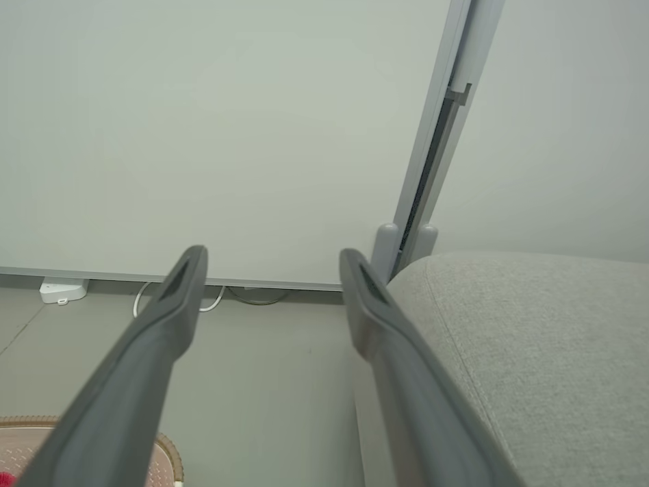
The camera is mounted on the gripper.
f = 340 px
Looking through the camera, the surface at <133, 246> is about 0.638 m away.
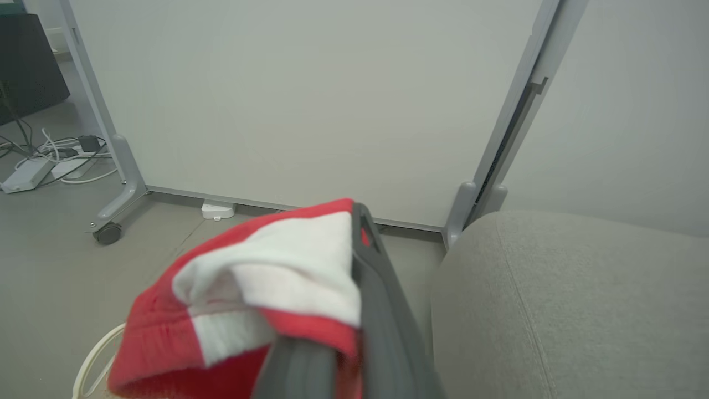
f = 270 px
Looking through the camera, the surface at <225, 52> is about 0.561 m away.
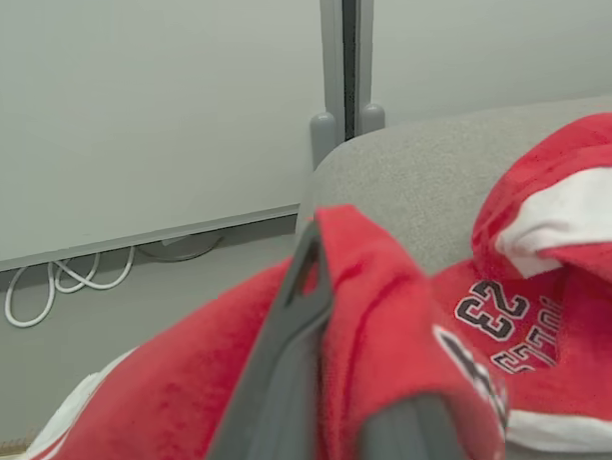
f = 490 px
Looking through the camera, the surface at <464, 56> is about 0.704 m away.
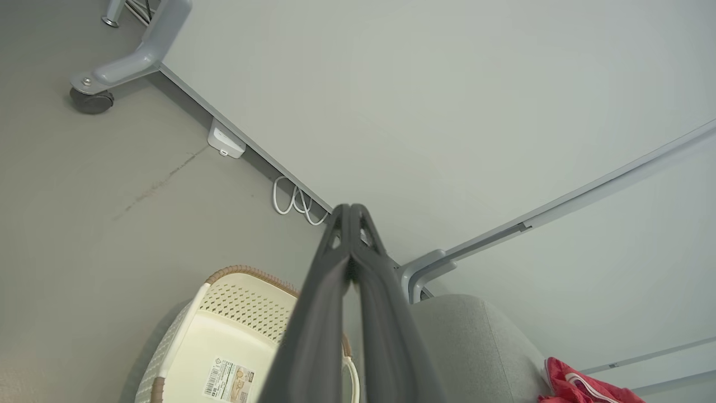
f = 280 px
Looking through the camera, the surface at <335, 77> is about 0.602 m away.
